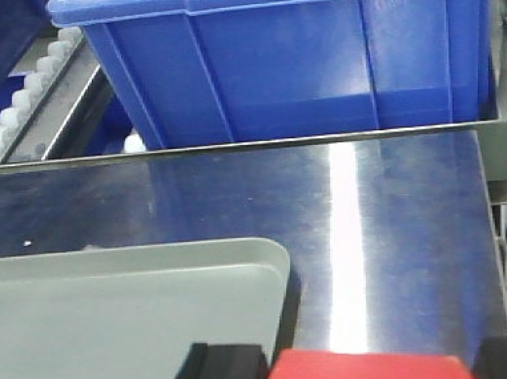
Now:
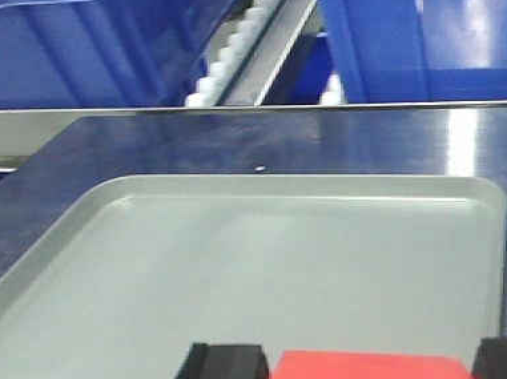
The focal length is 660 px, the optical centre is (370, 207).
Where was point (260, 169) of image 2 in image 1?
[25, 245]
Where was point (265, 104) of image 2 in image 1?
[52, 158]
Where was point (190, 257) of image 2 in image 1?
out of view
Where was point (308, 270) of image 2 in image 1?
[68, 372]
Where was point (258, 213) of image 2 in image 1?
[20, 300]
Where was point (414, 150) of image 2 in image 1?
[212, 204]
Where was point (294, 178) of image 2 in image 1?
[57, 257]
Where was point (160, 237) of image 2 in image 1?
out of view
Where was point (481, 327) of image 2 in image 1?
out of view
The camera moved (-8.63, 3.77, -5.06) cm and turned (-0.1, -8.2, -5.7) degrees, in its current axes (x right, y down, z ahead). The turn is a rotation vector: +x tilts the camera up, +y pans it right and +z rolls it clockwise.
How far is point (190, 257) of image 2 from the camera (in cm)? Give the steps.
Same point in image 1: out of view, so can't triangulate
Depth by eye ≈ 51.5 cm
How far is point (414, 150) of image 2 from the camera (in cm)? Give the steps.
Same point in image 1: (212, 204)
Lens distortion: small
With the camera's turn undone = (212, 204) rotated by (0.1, 8.2, 5.7) degrees = (310, 192)
Parallax in x = 310 - 414 = -104 px
Pixels from centre = 310 - 370 = -60 px
Depth = (focal length * move right - pixels from centre * move ahead) / parallax = (660 * (-8.63) - (-60) * (-5.06)) / (-104) = (-5695.8 - 303.6) / (-104) = -5999.4 / (-104) = 57.7 cm
